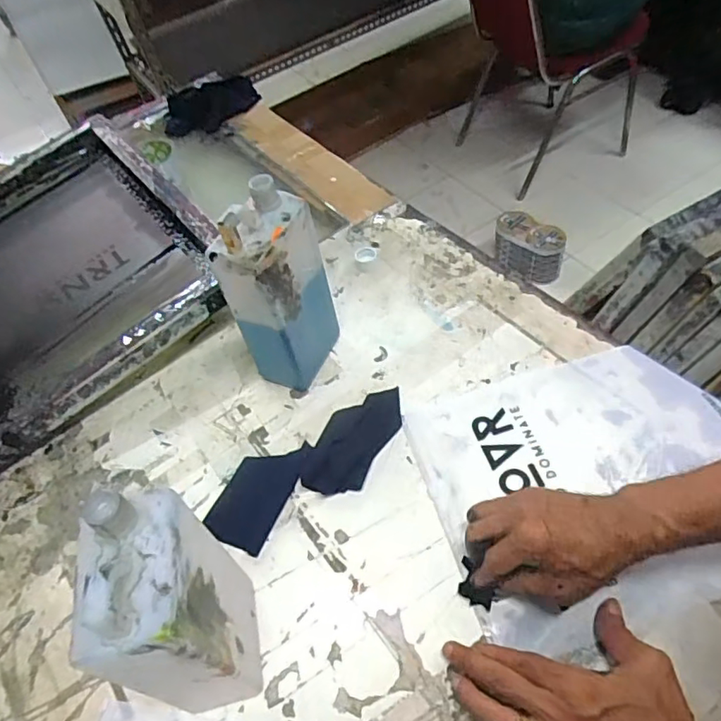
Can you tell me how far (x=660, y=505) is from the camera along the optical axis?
1.328ft

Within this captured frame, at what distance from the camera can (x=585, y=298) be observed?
1.364 m

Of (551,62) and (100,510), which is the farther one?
(551,62)

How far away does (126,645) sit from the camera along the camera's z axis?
11.81 inches

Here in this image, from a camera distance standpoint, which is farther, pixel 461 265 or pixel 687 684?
pixel 461 265

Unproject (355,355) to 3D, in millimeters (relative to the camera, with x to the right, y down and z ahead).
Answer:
(-5, -6, 637)

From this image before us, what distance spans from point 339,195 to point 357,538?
51.6 cm

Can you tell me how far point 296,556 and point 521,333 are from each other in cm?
33.5

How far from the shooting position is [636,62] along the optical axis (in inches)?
71.61

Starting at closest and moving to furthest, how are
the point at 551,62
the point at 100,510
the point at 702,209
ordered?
the point at 100,510 < the point at 702,209 < the point at 551,62

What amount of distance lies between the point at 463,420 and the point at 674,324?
79.1 cm

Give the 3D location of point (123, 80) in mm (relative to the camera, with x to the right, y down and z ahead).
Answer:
(-905, -1068, 2148)

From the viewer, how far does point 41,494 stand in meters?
0.578

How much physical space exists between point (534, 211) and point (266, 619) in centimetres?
164.6

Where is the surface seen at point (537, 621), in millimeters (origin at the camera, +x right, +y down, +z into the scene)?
(141, 209, 450)

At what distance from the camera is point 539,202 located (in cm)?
183.5

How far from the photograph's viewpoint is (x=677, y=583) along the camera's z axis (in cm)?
45.5

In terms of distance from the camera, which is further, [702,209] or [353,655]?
[702,209]

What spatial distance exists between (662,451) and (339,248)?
44.3 cm

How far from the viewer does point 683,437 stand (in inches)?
20.65

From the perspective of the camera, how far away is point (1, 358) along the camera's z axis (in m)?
0.675

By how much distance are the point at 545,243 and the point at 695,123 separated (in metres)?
0.846

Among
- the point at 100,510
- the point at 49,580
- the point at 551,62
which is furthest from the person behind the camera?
the point at 551,62
